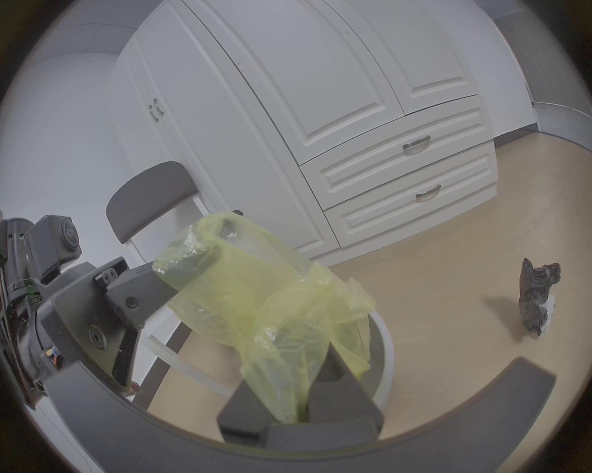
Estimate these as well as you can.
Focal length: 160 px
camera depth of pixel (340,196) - 54.8 cm.
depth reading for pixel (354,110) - 40.1 cm.
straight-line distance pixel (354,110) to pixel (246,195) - 48.7 cm.
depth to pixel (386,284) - 48.0 cm.
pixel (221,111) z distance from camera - 45.0 cm.
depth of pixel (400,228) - 57.1 cm.
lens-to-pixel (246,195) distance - 60.5 cm.
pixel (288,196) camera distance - 58.1 cm.
